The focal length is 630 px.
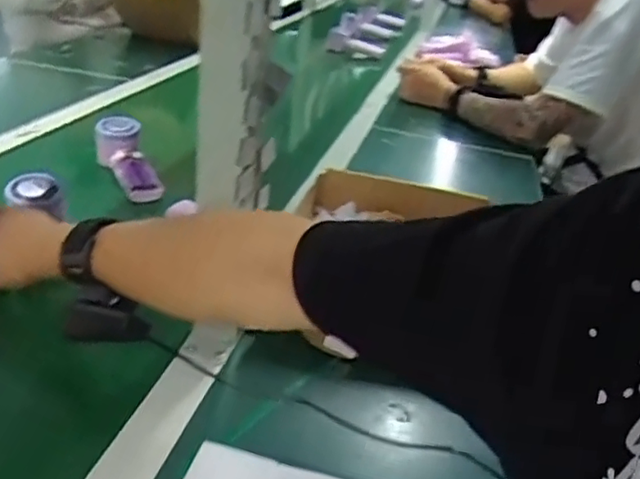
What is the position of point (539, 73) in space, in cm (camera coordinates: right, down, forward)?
(53.5, -40.4, 152.9)

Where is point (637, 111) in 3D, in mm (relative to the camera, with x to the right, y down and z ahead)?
(643, -259, 1270)

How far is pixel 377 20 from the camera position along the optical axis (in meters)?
2.020

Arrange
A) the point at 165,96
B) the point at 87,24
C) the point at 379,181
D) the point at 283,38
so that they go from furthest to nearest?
the point at 283,38 → the point at 87,24 → the point at 165,96 → the point at 379,181

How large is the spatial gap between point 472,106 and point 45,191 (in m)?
0.822

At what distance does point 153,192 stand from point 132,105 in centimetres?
61.0

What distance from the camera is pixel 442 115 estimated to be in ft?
3.999

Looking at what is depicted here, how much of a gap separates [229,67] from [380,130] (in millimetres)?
738

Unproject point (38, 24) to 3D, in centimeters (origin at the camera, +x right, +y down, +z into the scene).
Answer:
(-72.8, -55.5, 162.1)

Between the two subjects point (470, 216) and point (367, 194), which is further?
point (367, 194)

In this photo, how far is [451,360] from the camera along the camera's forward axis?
31.8 cm

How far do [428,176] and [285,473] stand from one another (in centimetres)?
89.7

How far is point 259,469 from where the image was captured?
0.419m

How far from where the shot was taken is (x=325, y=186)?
2.414 ft

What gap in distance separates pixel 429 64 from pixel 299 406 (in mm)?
1133

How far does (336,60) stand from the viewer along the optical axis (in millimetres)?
1877

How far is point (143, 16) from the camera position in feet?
4.815

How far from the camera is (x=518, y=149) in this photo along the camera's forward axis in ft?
3.628

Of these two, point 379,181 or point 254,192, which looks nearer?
point 254,192

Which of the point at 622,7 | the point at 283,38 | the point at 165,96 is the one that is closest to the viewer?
the point at 622,7

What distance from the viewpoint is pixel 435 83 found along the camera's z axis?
1323 millimetres

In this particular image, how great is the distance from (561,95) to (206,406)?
90.6 cm

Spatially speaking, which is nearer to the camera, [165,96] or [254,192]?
[254,192]
